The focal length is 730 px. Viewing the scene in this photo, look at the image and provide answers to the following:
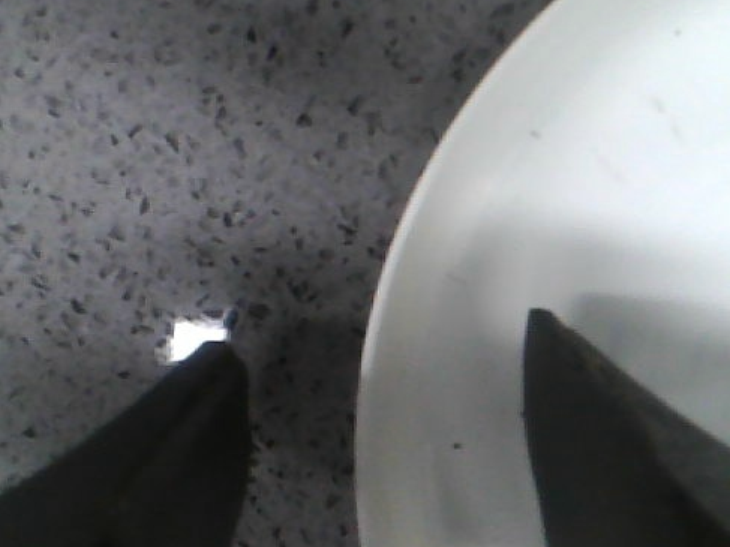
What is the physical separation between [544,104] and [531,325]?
3.7cm

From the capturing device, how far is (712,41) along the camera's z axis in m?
0.117

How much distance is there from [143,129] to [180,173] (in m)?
0.010

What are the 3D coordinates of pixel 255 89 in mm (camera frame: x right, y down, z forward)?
(-19, -32, 127)

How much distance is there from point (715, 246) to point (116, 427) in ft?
0.321

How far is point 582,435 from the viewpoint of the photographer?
0.100 meters

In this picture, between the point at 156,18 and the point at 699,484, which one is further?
the point at 156,18

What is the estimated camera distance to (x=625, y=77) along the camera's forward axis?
11.6cm

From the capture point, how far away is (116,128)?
0.423 ft

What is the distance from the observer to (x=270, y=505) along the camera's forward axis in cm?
13.3

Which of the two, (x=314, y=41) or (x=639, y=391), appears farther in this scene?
(x=314, y=41)

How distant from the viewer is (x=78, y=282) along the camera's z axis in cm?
13.2

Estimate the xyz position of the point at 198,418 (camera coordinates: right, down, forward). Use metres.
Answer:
(-0.021, 0.019, 0.098)

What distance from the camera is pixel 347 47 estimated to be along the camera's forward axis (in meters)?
0.126

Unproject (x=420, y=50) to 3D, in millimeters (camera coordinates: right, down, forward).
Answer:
(10, -39, 125)

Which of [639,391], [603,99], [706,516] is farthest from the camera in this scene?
[603,99]

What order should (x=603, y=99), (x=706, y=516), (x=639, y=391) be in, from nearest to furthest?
(x=706, y=516) < (x=639, y=391) < (x=603, y=99)

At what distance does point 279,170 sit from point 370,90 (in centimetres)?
2.1

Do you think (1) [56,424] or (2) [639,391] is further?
(1) [56,424]

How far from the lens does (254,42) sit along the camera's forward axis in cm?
12.6

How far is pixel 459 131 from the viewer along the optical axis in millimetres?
108

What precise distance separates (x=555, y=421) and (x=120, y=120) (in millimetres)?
88

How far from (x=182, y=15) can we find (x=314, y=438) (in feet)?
0.254
